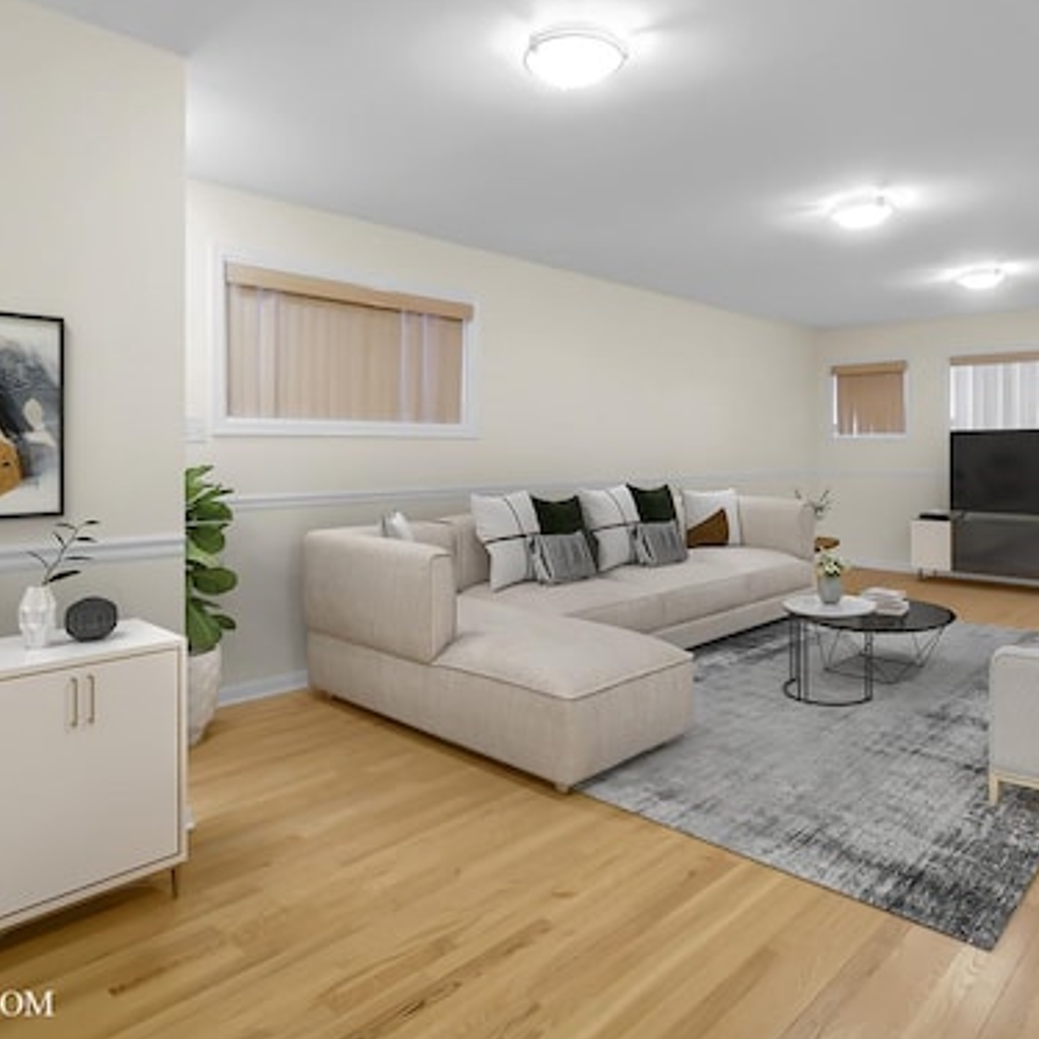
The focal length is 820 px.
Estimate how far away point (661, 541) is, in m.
5.21
